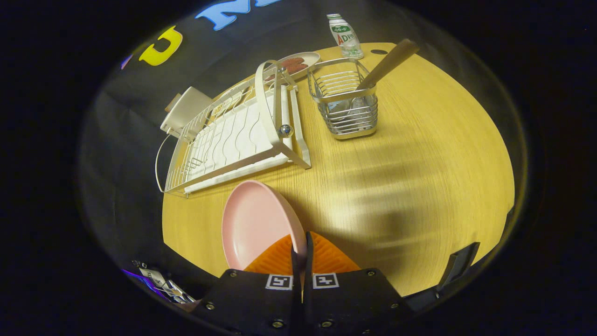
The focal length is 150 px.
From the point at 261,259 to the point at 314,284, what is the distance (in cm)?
4.6

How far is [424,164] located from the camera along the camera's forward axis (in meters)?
0.149

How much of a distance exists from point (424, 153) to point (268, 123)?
19.9cm

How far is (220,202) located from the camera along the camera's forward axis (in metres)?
0.274

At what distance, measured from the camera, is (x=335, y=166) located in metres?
0.203

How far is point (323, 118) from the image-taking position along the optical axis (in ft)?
0.604

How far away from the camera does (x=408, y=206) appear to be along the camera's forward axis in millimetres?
143

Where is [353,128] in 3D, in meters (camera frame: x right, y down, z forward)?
(0.066, -0.069, 0.185)

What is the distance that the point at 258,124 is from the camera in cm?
30.6

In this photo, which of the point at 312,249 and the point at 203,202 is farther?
the point at 203,202

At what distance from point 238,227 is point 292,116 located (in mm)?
243

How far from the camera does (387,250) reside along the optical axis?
0.435ft

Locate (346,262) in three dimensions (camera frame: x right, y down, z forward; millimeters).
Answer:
(29, 67, 82)

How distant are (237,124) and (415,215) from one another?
1.372ft

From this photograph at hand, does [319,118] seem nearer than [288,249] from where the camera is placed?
No

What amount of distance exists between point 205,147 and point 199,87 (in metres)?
0.475

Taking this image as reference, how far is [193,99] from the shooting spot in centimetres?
40.8

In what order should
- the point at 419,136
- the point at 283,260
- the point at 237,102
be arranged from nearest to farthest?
1. the point at 283,260
2. the point at 419,136
3. the point at 237,102

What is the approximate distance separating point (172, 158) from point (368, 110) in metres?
0.504

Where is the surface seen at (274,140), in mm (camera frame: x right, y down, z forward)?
(-28, -39, 150)

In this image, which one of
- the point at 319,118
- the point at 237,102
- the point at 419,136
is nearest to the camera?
the point at 419,136

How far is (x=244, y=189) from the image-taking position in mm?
201

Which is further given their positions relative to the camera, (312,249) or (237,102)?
(237,102)
